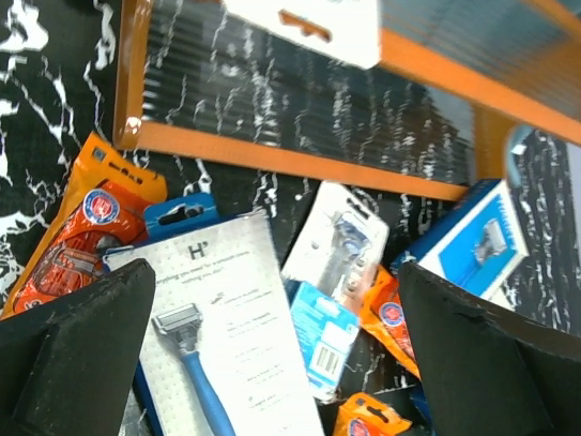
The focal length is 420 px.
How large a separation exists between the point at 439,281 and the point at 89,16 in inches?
12.77

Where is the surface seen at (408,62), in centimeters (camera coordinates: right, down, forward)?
(7.7, -10.1, 27.1)

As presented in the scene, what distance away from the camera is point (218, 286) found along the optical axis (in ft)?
0.951

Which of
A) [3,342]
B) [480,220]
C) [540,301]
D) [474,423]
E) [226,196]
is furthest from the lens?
[540,301]

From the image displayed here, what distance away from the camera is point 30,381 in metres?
0.071

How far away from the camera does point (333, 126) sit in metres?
0.443

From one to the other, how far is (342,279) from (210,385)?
184 millimetres

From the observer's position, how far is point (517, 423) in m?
0.077

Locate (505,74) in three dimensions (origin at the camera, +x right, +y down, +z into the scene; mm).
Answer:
(177, -118, 342)

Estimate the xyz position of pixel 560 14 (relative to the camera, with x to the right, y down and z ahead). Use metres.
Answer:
(0.276, -0.208, 0.425)

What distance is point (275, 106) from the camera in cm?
40.3

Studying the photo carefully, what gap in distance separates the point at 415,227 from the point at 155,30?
1.150 feet

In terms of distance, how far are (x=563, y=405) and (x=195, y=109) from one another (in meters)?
0.336

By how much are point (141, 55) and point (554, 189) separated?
725mm

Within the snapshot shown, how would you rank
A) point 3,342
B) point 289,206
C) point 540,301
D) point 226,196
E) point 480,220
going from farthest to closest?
1. point 540,301
2. point 480,220
3. point 289,206
4. point 226,196
5. point 3,342

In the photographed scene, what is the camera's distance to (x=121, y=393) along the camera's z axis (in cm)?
11.4

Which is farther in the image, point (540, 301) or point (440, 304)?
point (540, 301)

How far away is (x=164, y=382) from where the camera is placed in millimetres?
279

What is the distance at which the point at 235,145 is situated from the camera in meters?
0.345

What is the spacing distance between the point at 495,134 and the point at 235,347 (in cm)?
47.0

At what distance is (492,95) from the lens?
0.330 meters

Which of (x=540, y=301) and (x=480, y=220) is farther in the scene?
(x=540, y=301)
